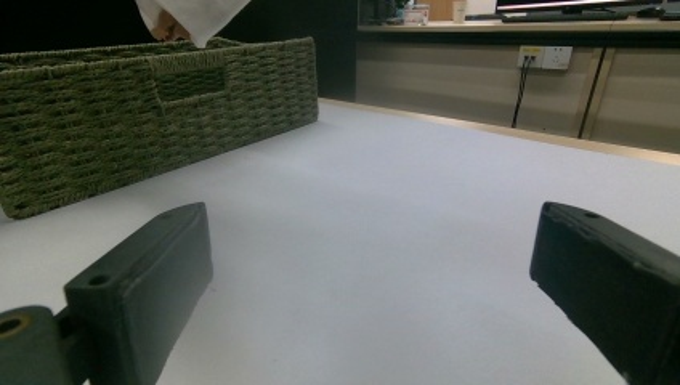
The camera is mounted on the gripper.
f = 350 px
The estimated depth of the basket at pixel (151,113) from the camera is 0.36 m.
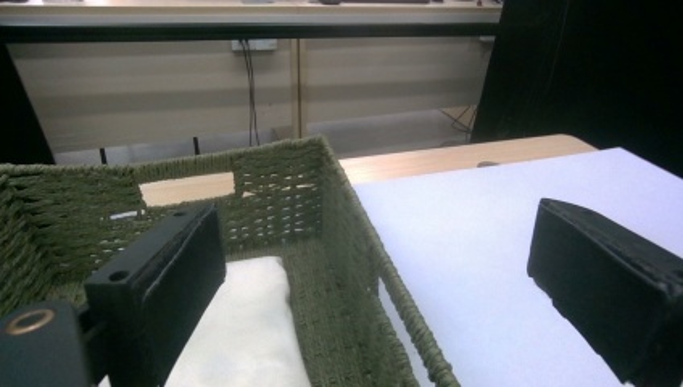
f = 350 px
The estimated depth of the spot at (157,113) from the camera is 1.32 m.
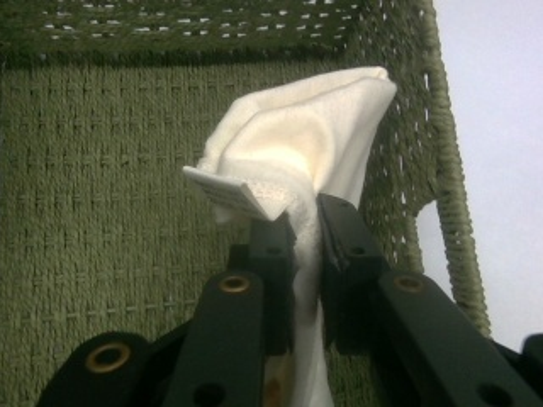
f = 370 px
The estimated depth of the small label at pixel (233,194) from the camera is 0.09 m.
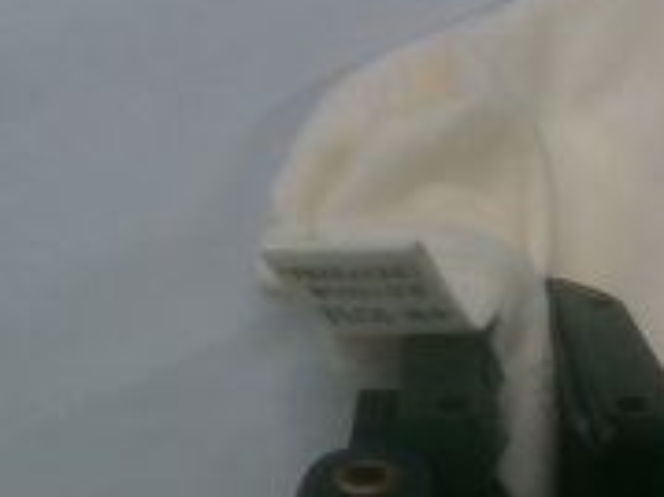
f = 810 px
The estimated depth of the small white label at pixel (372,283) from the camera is 0.08 m.
